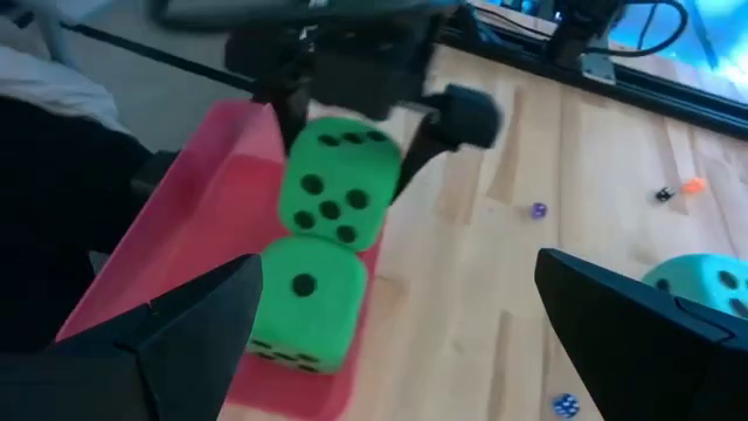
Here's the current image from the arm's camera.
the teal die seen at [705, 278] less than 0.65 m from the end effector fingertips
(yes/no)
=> Yes.
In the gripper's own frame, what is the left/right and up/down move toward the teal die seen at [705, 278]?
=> 0.266 m right, then 0.109 m down.
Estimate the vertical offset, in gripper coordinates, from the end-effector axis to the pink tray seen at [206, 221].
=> 0.082 m down.
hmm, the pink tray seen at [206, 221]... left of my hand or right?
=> Left.
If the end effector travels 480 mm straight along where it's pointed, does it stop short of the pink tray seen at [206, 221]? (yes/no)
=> No.
